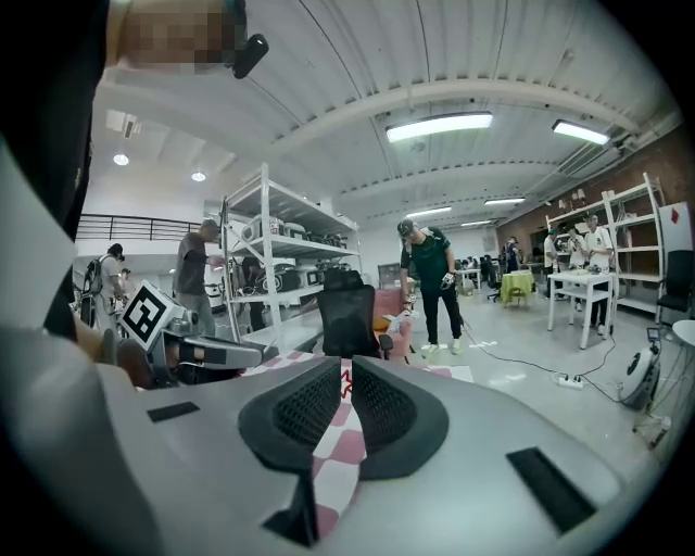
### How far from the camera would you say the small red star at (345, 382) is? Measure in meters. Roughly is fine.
0.5

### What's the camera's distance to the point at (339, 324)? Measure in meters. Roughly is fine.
1.4

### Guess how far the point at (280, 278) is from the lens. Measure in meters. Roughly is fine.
1.3

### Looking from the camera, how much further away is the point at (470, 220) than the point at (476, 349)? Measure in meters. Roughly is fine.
3.2

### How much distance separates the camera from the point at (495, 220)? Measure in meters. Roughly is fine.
4.6

